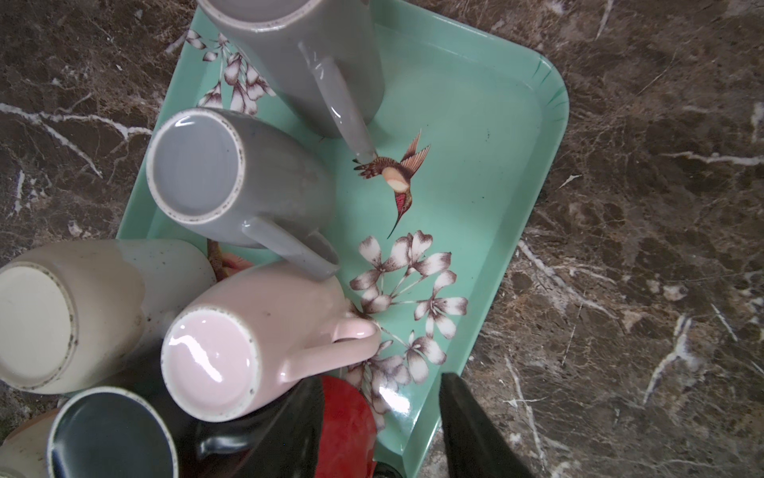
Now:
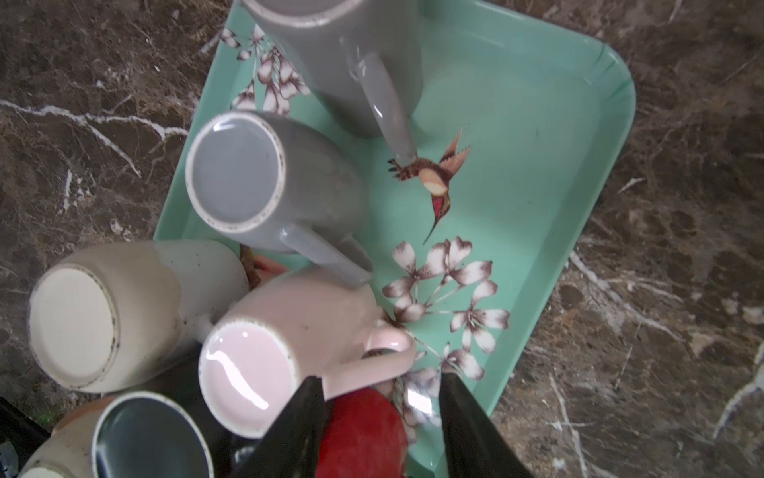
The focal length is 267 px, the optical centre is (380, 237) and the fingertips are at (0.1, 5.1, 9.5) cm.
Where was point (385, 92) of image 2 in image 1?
[342, 94]
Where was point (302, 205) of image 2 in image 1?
[264, 199]
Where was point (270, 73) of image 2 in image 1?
[237, 75]
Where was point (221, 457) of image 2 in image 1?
[185, 447]
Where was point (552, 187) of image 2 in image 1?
[502, 184]
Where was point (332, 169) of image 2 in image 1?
[296, 166]
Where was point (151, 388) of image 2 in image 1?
[112, 383]
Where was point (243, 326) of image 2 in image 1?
[205, 314]
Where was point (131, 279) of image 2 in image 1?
[90, 276]
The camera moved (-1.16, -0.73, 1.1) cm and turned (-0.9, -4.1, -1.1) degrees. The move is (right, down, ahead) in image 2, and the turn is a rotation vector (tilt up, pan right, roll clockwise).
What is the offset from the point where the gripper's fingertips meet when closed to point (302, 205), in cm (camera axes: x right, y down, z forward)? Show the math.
Match in image 1: (264, 199)
Lens distortion: small
Corrected for the turn = (264, 199) rotated by (0.9, 4.1, 1.1) degrees = (287, 194)
Parallax in x = 287 - 302 = -15 px
Pixels from centre = 287 - 380 = -93 px
Depth = (focal length * move right - pixels from centre * move ahead) / parallax = (267 * (-1.16) - (-93) * 1.1) / (-15) = (-309.72 - (-102.3)) / (-15) = -207.42 / (-15) = 13.8 cm
Right of the camera = (x - centre x) * depth / focal length = (302 - 380) * 13.8 / 267 = -4.0 cm
Down from the camera = (y - centre y) * depth / focal length = (205 - 237) * 13.8 / 267 = -1.7 cm
From the fingertips = (right, down, depth) - fingertips = (-4.0, -1.7, 13.8) - (0.1, 5.1, 9.5) = (-4.1, -6.8, 4.3) cm
Would the fingertips close on that exact spot? no
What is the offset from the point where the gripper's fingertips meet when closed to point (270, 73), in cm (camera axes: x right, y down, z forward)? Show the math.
Match in image 1: (237, 75)
Lens distortion: small
Corrected for the turn = (237, 75) rotated by (0.9, 4.1, 1.1) degrees = (263, 72)
Parallax in x = 263 - 270 = -7 px, too small to triangulate
Depth: about 23.0 cm
Right of the camera: about -9.5 cm
Down from the camera: about -13.2 cm
From the fingertips = (right, down, depth) - fingertips = (-9.5, -13.2, 23.0) - (0.1, 5.1, 9.5) = (-9.6, -18.3, 13.5) cm
Would the fingertips close on that exact spot? no
